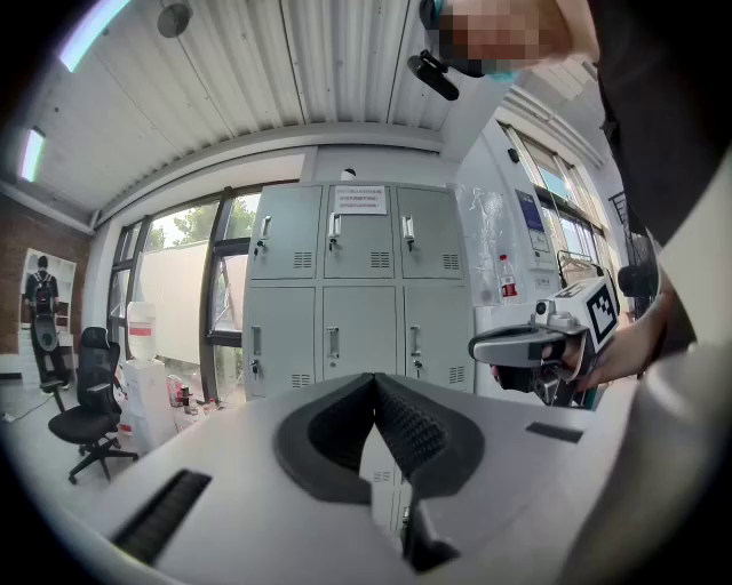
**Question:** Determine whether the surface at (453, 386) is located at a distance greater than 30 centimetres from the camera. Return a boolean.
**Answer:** true

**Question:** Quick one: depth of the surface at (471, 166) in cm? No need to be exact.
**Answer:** 130

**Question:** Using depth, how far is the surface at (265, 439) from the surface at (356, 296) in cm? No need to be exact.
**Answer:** 58

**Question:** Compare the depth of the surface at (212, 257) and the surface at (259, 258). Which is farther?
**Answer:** surface at (212, 257)

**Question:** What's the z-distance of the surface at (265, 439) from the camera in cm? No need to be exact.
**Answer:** 4

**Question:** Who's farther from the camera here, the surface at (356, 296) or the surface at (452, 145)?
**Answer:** surface at (452, 145)

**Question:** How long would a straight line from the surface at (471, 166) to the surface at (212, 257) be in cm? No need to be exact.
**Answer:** 265

